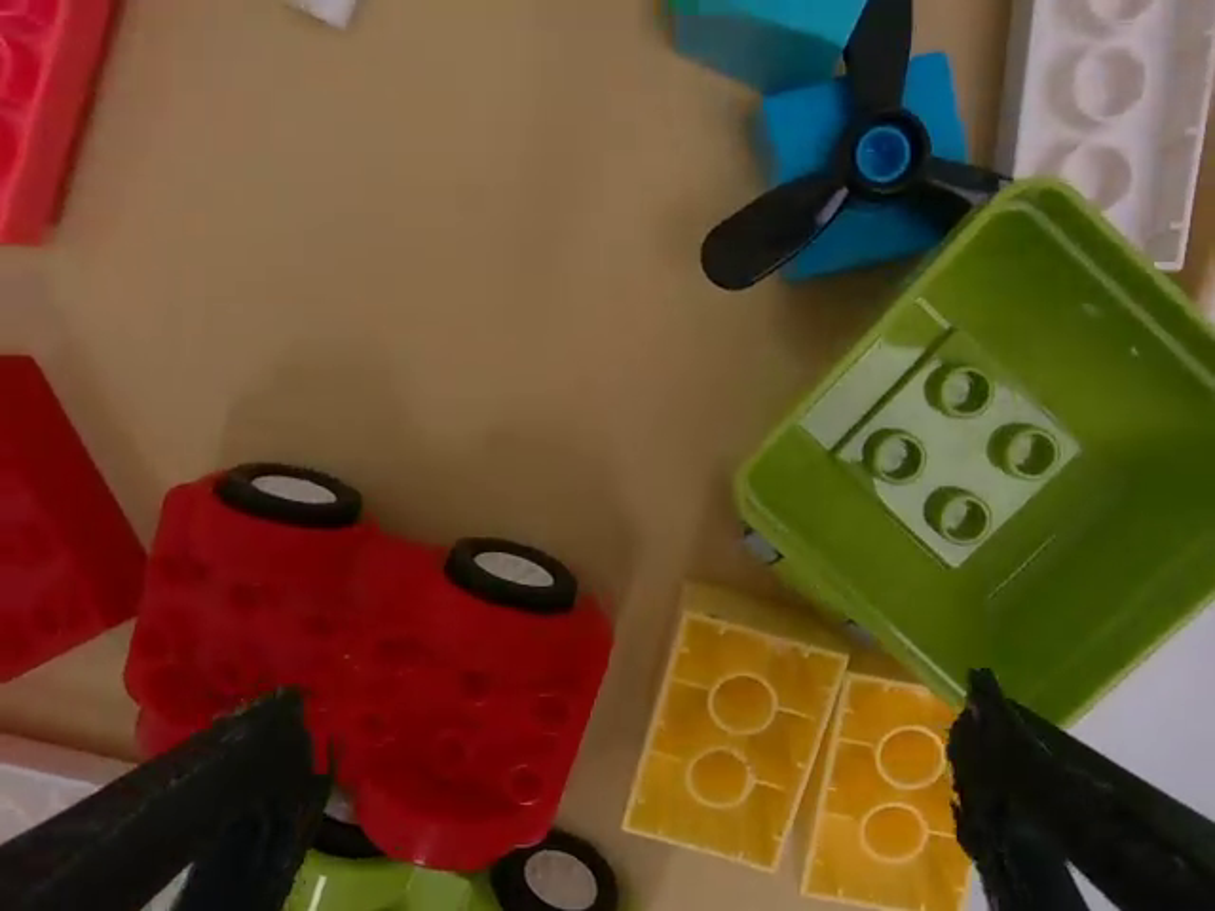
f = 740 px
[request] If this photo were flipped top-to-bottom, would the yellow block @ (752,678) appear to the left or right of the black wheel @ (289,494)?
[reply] right
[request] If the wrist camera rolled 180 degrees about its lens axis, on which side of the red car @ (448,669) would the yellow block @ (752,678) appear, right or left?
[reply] left
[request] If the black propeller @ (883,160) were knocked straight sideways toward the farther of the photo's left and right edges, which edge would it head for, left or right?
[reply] left
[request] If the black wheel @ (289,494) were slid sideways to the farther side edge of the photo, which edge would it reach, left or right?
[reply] right
